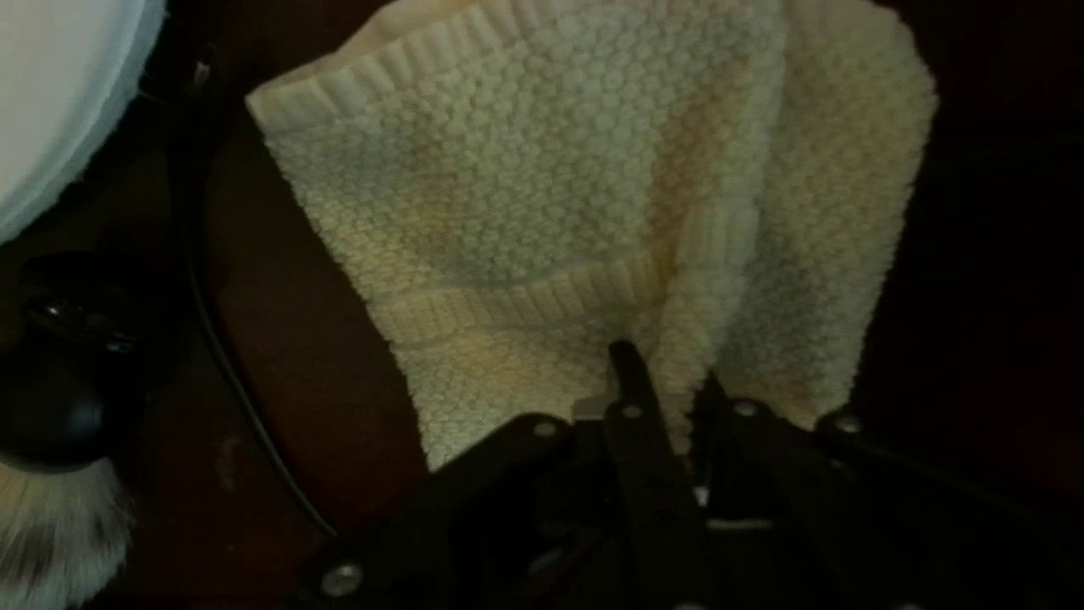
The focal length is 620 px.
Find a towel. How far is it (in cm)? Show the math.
Position in the image: (524, 186)
Edges: (318, 235), (899, 235)
Size in pixels = 899 - 318 = 581 px
True size ≈ 14.6 cm
Depth = focal length · true size / size in pixels = 620 · 14.6 / 581 = 15.6 cm
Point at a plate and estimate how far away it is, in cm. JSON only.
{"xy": [59, 93], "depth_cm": 13.3}
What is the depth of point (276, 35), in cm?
16.3
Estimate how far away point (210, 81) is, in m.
0.166
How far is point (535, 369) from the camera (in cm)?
17.5
